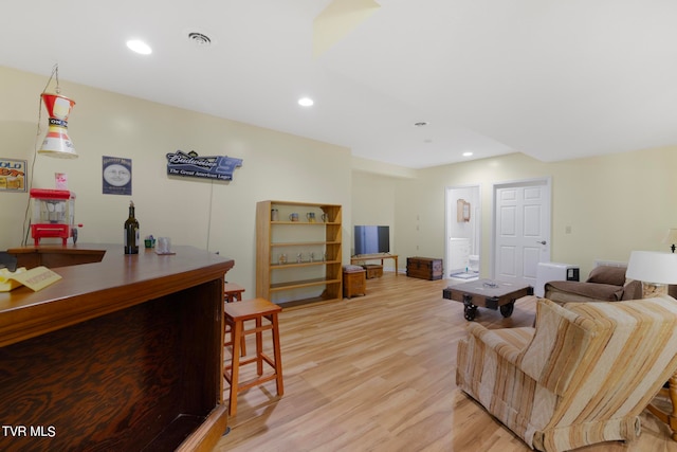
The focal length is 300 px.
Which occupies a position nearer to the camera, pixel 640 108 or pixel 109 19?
pixel 109 19

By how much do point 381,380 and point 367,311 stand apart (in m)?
1.78

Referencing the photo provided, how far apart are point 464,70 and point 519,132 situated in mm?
1902

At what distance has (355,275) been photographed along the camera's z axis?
4922mm

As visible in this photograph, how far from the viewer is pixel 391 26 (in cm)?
167

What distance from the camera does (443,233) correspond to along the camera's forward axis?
6.70 m

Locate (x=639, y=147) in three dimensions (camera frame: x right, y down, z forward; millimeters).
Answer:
(4374, -1138, 4309)

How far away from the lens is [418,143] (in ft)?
16.5

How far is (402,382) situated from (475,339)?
0.68 m

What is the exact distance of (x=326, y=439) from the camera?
1.71 metres

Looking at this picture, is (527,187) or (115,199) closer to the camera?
(115,199)

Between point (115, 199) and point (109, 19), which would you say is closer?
point (109, 19)

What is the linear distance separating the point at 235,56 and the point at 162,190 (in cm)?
191

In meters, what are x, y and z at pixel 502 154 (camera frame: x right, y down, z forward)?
(3.21, -1.40, 5.79)

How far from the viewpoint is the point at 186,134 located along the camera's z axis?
12.1 feet

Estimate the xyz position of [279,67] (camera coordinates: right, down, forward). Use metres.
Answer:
(-0.53, -1.42, 2.65)

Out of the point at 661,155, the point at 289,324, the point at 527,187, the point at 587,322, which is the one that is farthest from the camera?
the point at 527,187

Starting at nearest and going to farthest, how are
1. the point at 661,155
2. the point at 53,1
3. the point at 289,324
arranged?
the point at 53,1, the point at 289,324, the point at 661,155

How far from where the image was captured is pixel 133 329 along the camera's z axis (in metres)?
1.06

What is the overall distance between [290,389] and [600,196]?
18.1 ft

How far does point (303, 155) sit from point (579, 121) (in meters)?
3.52

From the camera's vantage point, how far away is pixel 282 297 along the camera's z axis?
4.55 m

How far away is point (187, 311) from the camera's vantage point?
1220 mm
